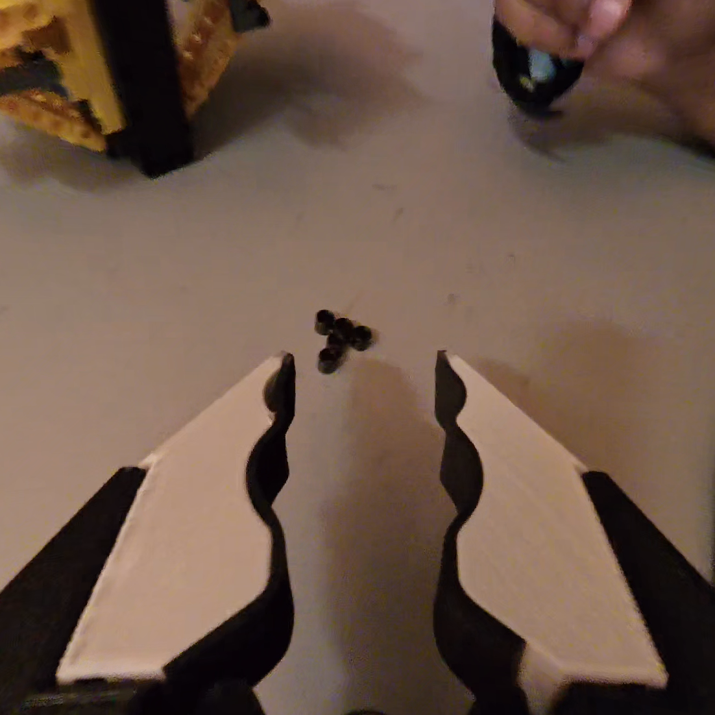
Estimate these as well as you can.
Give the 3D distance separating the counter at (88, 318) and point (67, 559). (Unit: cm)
about 14.7 centimeters
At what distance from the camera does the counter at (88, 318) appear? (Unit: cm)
about 20.3 centimeters
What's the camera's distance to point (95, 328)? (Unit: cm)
about 20.1 centimeters
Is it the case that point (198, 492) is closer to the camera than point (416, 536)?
yes
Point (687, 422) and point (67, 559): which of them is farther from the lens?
point (687, 422)
